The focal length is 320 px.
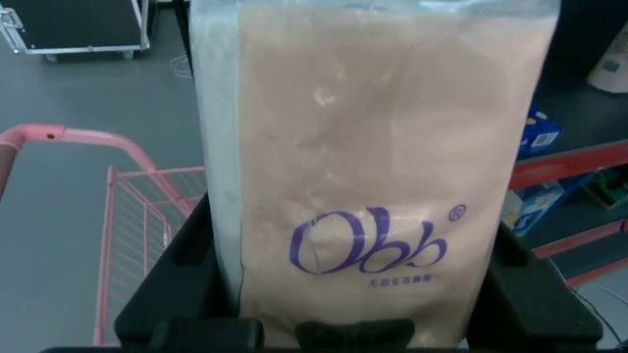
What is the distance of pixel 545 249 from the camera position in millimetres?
928

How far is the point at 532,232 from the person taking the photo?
94.1 centimetres

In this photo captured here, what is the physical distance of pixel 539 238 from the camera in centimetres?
93.1

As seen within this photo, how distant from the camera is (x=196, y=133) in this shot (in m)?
1.90
